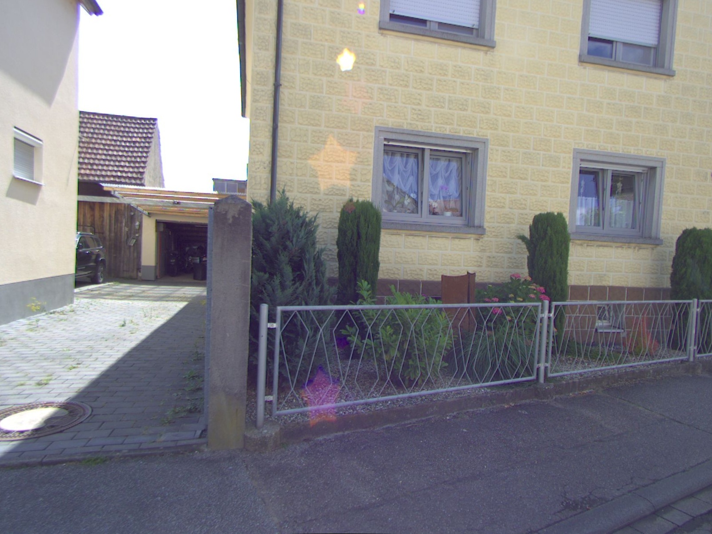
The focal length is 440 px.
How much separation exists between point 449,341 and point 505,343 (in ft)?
2.32

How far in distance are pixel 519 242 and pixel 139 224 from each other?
55.6 ft

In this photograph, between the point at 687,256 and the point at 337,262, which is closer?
the point at 337,262

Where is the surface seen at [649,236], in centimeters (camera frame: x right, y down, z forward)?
(523, -52, 794)

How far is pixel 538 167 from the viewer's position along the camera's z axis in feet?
24.3

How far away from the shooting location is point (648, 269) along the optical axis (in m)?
8.08

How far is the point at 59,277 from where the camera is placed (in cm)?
950

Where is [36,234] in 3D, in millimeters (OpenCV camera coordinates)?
(-6167, -596, 8300)

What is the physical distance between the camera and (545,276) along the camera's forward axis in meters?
6.54

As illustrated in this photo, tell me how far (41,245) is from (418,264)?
7413 millimetres

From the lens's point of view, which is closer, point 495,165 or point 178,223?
point 495,165

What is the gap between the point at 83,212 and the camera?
18.3m

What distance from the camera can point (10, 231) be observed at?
7385 millimetres

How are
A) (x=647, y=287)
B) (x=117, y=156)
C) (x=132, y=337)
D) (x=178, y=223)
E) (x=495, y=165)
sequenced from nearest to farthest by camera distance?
(x=132, y=337), (x=495, y=165), (x=647, y=287), (x=117, y=156), (x=178, y=223)

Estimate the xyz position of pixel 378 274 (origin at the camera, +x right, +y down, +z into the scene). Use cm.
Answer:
(34, 11, 676)

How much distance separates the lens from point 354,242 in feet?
18.5

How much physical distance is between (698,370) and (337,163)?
573cm

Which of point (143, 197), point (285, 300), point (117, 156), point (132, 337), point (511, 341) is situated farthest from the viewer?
point (117, 156)

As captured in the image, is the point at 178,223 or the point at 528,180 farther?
the point at 178,223

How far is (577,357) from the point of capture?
248 inches

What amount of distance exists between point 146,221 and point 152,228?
0.37m

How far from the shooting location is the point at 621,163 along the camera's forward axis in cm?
805

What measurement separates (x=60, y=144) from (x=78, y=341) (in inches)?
218
